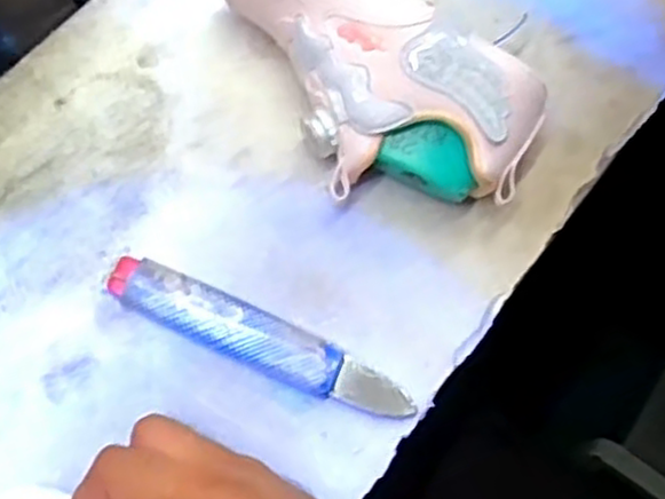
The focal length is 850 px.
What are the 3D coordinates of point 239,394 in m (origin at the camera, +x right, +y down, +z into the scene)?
(-0.046, 0.072, 0.416)

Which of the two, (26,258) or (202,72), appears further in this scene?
(202,72)

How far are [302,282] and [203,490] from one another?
0.455 feet

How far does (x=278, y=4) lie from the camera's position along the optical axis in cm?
43.8

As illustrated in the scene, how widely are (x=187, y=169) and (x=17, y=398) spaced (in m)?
0.147

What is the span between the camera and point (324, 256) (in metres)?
0.448

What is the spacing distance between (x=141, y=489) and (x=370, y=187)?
203mm

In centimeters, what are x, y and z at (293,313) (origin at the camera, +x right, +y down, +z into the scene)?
(-2.0, 3.3, 43.5)

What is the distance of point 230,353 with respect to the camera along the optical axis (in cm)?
41.7

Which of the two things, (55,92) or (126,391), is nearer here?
(126,391)

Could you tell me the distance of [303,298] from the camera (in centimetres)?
43.9

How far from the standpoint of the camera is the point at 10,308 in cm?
41.8

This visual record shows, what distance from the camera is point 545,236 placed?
1.502ft

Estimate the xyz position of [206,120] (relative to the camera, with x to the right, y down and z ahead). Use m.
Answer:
(-0.070, -0.071, 0.464)

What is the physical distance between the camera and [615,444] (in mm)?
1090

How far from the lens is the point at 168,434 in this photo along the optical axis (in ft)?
1.199

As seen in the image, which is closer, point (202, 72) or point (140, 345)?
point (140, 345)

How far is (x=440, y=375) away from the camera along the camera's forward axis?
1.420 ft

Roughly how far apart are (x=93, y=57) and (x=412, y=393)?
257mm

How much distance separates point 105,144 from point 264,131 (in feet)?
0.288

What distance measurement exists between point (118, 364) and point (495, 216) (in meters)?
0.212
